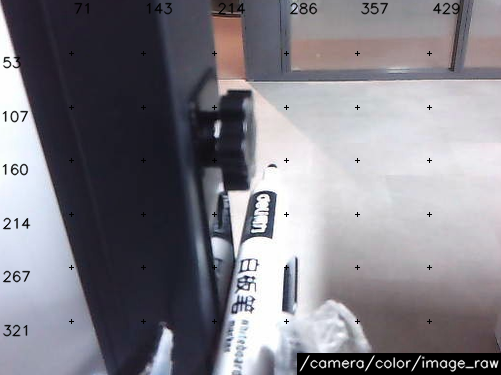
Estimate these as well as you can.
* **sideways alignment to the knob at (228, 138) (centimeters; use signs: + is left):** -0.1
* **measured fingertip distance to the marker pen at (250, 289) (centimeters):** 1.4
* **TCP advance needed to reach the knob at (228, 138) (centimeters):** 1.4
